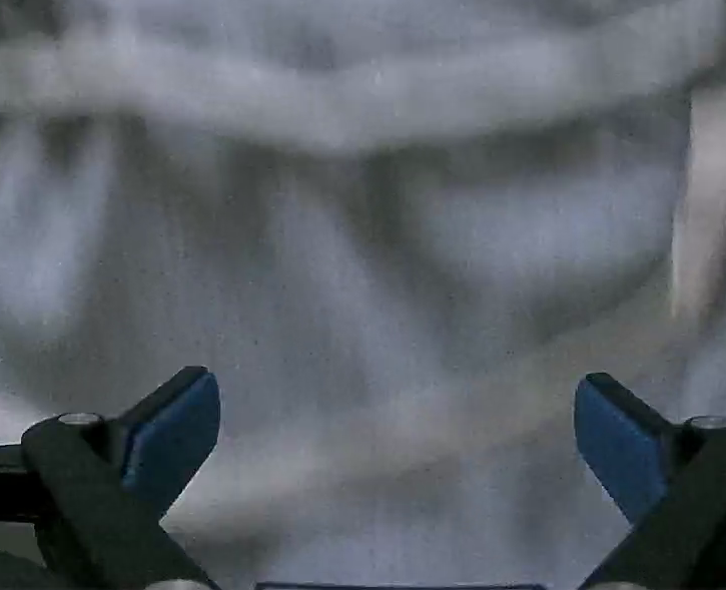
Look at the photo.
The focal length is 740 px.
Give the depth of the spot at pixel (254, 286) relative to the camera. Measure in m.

About 0.199 meters.

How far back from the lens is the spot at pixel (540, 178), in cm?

Somewhere near 20.9 centimeters.

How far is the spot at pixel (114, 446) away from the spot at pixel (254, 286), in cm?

That's roughly 10.4 centimeters.

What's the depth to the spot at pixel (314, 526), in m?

Depth: 0.185 meters.

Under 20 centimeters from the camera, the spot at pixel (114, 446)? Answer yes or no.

Yes.

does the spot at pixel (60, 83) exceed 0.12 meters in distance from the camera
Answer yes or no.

Yes.

